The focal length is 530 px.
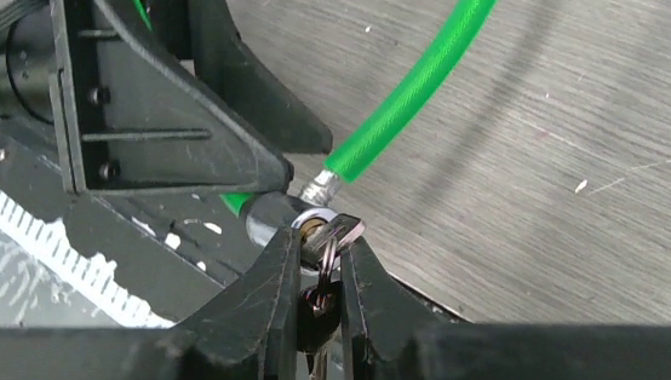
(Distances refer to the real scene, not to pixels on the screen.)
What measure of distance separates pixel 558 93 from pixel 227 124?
0.636 feet

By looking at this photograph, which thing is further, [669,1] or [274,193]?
[669,1]

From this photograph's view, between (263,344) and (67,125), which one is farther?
(67,125)

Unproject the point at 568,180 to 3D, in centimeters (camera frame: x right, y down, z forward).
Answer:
(12.8, -0.5, 28.9)

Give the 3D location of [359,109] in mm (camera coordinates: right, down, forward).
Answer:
(15, -51, 331)

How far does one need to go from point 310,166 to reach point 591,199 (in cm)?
16.5

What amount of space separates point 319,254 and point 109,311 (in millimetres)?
298

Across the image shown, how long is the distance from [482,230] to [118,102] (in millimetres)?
204

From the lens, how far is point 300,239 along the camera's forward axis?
0.140 metres

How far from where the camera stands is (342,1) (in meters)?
0.340

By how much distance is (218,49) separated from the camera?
280 millimetres

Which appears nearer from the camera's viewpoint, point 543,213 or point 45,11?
point 45,11

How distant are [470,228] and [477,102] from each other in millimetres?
74

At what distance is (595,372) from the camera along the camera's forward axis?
0.033 m

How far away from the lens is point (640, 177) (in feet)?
0.910

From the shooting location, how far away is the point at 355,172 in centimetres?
18.4

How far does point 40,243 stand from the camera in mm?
401

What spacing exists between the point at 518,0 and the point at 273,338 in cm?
28.7

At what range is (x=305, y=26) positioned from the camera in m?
0.347

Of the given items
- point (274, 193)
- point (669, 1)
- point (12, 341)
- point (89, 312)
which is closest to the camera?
point (12, 341)

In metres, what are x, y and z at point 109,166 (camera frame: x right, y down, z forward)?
(-0.089, -0.009, 0.206)

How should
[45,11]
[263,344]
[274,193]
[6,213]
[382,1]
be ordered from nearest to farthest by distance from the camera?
[263,344]
[274,193]
[45,11]
[382,1]
[6,213]

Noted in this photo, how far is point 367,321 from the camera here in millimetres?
84
